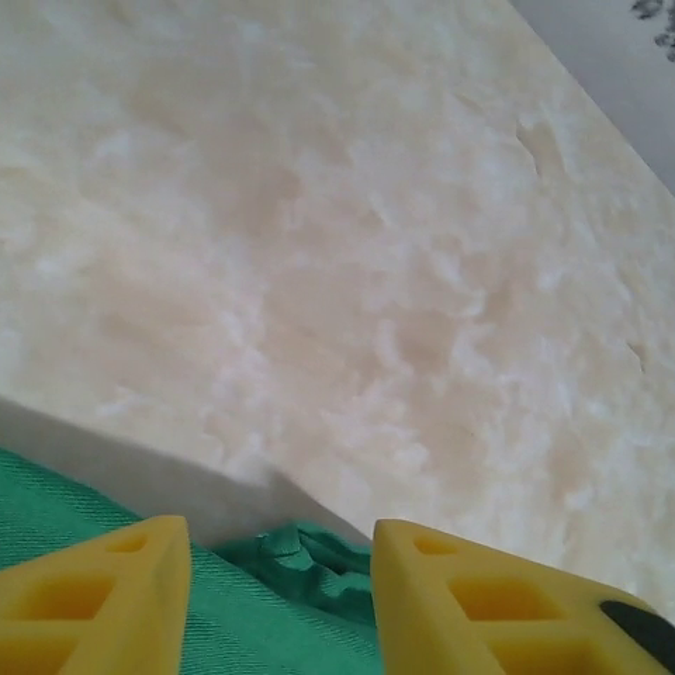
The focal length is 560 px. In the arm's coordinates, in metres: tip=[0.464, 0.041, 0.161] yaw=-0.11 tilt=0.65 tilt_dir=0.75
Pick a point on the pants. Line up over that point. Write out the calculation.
Pants: at (308, 556)
Going straight down, the gripper lands at: (119, 433)
Error right in the image ≈ 0.075 m
Error up in the image ≈ -0.054 m
Image right, in the arm's axes = (cos(yaw), sin(yaw)) = (cos(-0.11), sin(-0.11)) = (0.994, -0.110)
Image up, in the arm's axes = (-sin(yaw), cos(yaw)) = (0.110, 0.994)
Move = error right · image right + error up · image up = 0.075 · (0.994, -0.110) + (-0.054) · (0.110, 0.994) = (0.069, -0.062) m
Target = tip + move = (0.464, 0.041) + (0.069, -0.062) = (0.533, -0.021) m
Length of the move = √(0.069² + (-0.062)²) = 0.093 m
Lined up before moving (within 0.02 m)? 0.093 ≥ 0.02, so no
